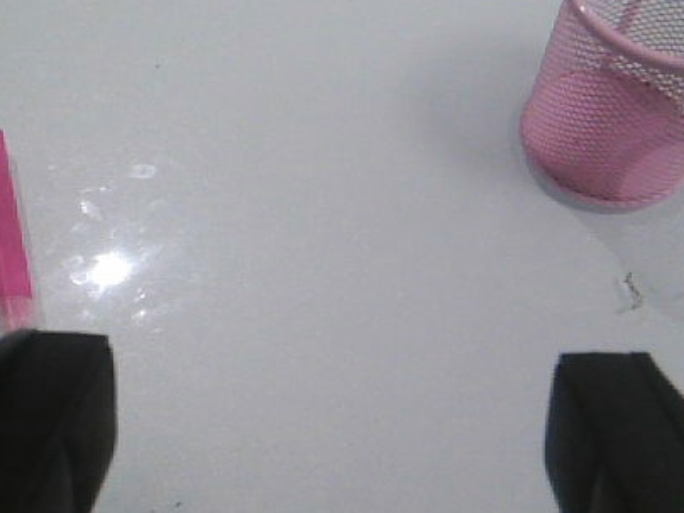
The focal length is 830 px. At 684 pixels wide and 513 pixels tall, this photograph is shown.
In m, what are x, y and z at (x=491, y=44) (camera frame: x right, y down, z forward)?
(0.078, -0.110, 0.428)

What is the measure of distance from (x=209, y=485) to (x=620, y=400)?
0.242m

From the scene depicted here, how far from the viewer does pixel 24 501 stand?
8.1 cm

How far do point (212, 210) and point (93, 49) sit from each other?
11.9 cm

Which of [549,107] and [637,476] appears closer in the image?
[637,476]

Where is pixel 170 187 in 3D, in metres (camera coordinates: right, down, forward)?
(-0.079, -0.032, 0.380)

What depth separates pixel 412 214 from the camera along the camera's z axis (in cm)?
37.5

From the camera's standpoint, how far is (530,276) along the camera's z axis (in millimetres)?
361

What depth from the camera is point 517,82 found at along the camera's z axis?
0.415 m

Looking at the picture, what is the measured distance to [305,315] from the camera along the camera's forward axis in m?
0.350

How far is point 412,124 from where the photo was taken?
0.401 metres

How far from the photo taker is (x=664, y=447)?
90 millimetres

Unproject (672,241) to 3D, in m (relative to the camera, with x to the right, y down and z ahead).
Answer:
(0.147, -0.007, 0.370)

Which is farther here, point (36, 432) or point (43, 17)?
point (43, 17)

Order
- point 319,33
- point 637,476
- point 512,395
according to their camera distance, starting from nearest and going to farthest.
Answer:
1. point 637,476
2. point 512,395
3. point 319,33

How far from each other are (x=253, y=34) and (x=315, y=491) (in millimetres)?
236

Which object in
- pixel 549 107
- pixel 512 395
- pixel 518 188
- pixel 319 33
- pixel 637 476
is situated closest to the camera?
pixel 637 476

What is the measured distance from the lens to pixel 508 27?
434 millimetres

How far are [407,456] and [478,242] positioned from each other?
10.1 centimetres

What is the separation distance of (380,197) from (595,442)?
0.291 m

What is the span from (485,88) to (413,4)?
2.67 inches

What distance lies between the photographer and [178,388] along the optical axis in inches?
13.12
